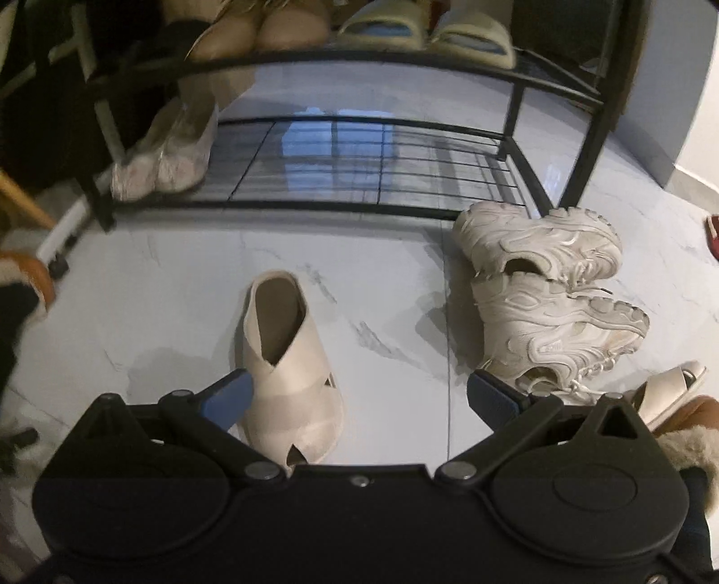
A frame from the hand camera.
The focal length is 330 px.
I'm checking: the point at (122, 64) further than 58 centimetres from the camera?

Nope.

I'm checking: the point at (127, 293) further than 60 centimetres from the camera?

Nope.

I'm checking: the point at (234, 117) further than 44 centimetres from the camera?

Yep.

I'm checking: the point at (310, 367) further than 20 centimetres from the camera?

Yep.

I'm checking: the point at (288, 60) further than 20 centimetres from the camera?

Yep.

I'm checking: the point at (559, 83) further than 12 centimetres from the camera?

Yep.

